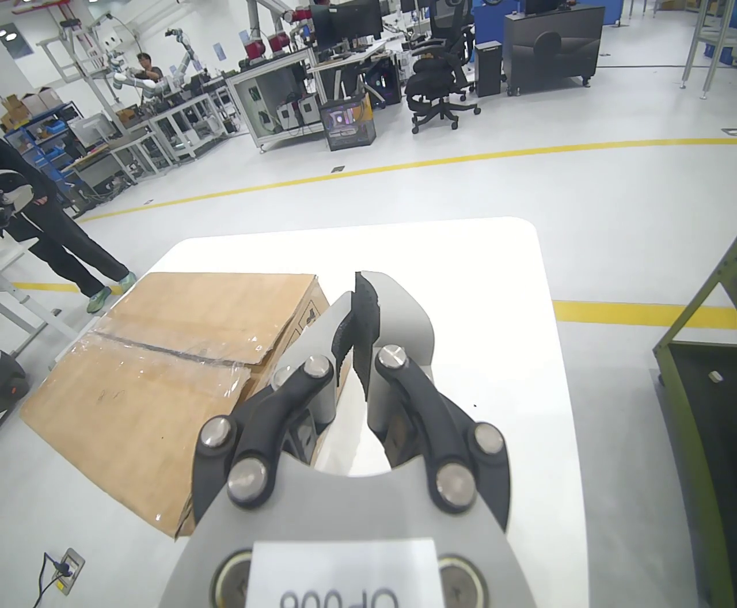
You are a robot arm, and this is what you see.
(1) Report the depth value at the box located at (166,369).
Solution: 0.27 m
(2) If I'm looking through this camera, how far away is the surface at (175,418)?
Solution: 0.23 m
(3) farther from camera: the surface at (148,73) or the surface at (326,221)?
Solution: The surface at (148,73)
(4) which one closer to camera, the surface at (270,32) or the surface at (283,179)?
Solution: The surface at (283,179)
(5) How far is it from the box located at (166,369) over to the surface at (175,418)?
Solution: 0.06 m
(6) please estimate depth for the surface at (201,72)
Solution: 4.65 m
